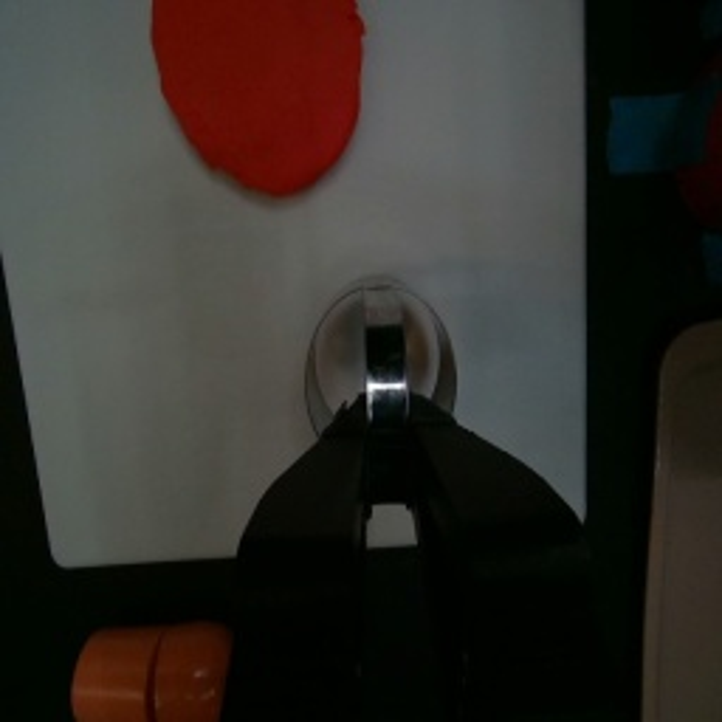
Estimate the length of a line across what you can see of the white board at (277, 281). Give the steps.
Real span ≈ 28.5 cm
Endpoints: (10, 283), (582, 279)
Span in pixels = sqrt((582 - 10)^2 + (283 - 279)^2) = 572 px
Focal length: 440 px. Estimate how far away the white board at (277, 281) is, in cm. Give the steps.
Distance from the camera = focal length * real span / span in pixels = 440 * 28.5 / 572 = 21.9 cm
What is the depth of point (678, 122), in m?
0.207
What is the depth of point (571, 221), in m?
0.212
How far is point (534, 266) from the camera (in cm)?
21.4
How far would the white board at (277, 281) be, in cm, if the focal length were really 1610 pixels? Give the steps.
Distance from the camera = focal length * real span / span in pixels = 1610 * 28.5 / 572 = 80.2 cm
